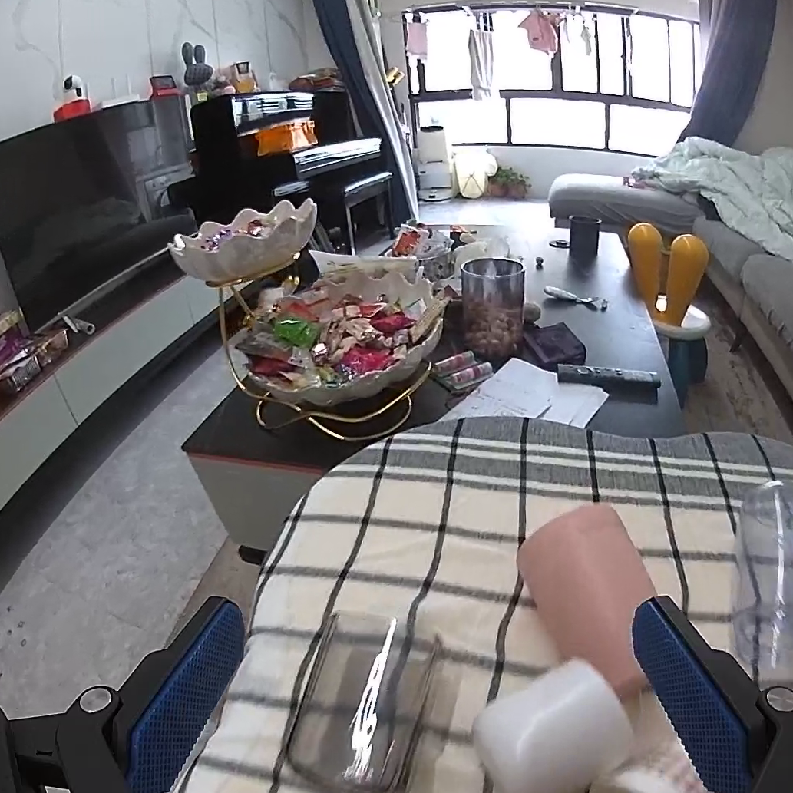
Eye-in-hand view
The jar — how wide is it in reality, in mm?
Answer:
92 mm
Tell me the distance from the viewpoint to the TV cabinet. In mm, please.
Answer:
1024 mm
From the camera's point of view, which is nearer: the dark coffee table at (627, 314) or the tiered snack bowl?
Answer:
the tiered snack bowl
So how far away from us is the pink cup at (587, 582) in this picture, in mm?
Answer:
246 mm
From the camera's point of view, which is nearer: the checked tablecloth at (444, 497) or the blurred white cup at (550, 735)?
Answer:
the blurred white cup
